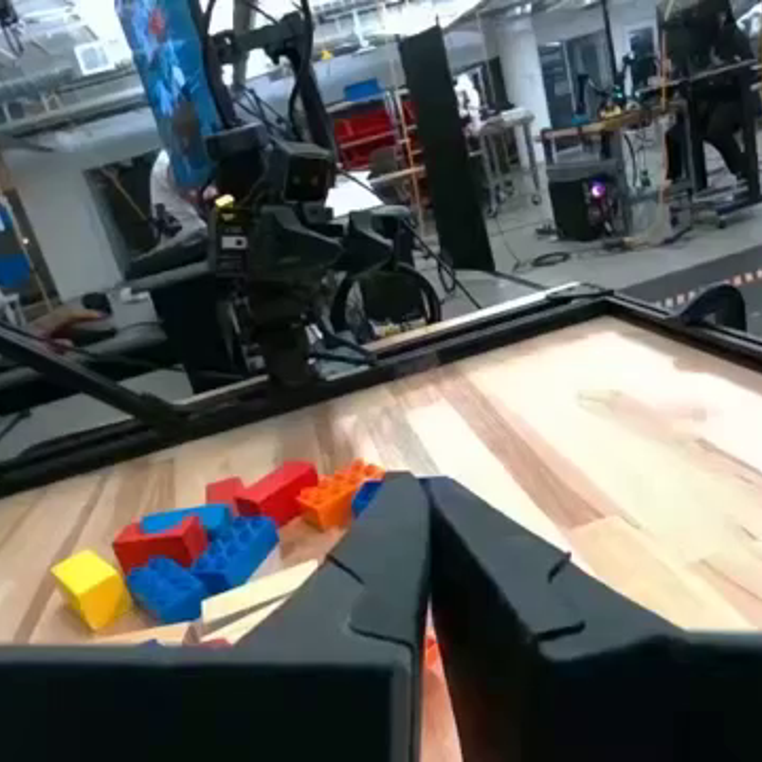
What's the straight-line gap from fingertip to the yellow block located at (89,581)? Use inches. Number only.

16.2

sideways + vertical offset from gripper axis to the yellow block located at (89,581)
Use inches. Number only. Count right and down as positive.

-7.5, 8.8

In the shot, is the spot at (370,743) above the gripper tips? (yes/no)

No.

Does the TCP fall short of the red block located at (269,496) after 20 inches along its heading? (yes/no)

No.

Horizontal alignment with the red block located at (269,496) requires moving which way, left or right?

left

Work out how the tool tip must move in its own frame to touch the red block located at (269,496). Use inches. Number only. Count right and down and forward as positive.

-3.2, 7.8, 13.9

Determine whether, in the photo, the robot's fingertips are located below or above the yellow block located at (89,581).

Above.

